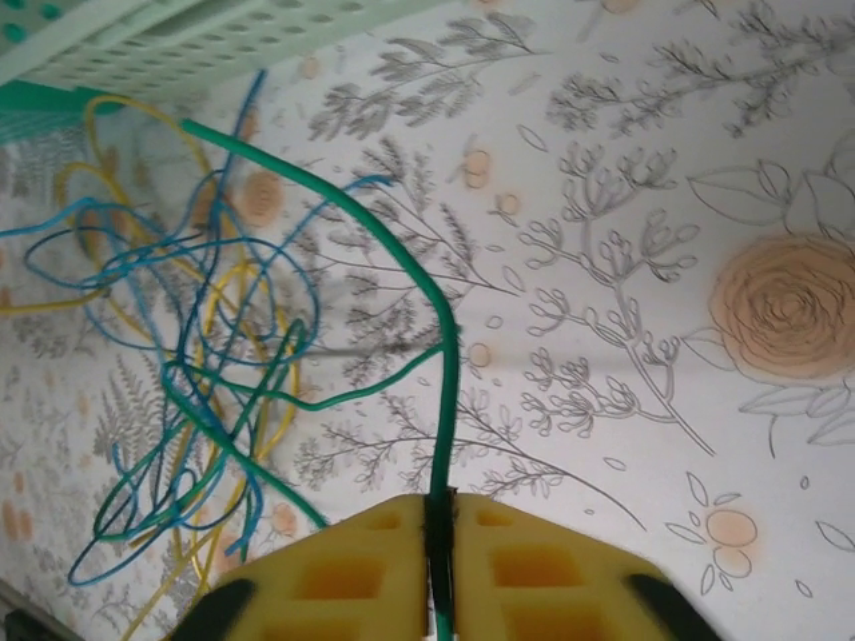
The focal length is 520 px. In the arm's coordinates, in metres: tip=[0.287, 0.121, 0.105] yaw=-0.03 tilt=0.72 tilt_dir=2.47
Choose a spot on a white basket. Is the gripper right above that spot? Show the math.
White basket: pixel (147, 50)
Spot straight below the gripper: (597, 419)
Error right in the image ≈ -0.168 m
Error up in the image ≈ 0.146 m
Image right, in the arm's axes = (cos(yaw), sin(yaw)) = (cos(-0.03), sin(-0.03)) = (1.000, -0.030)
Image up, in the arm's axes = (-sin(yaw), cos(yaw)) = (0.030, 1.000)
Move = error right × image right + error up × image up = -0.168 × (1.000, -0.030) + 0.146 × (0.030, 1.000) = (-0.164, 0.151) m
Target = tip + move = (0.287, 0.121) + (-0.164, 0.151) = (0.123, 0.272) m
Distance to move = √((-0.164)² + 0.151²) = 0.223 m
Lined up (within 0.02 m)? 0.223 ≥ 0.02, so no
